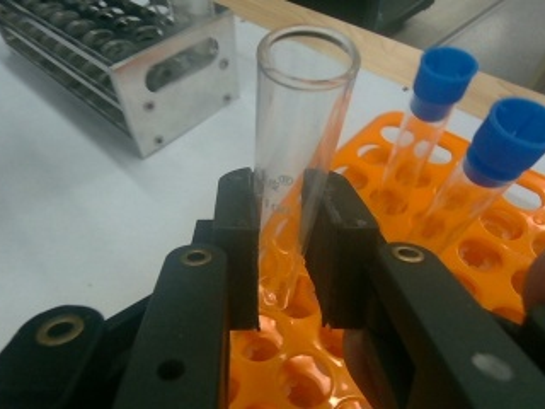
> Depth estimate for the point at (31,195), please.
approximately 247 mm
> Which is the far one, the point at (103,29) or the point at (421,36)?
the point at (421,36)
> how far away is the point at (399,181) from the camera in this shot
approximately 173 mm
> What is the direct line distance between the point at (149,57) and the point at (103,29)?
approximately 46 mm
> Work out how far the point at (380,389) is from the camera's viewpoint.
approximately 71 mm
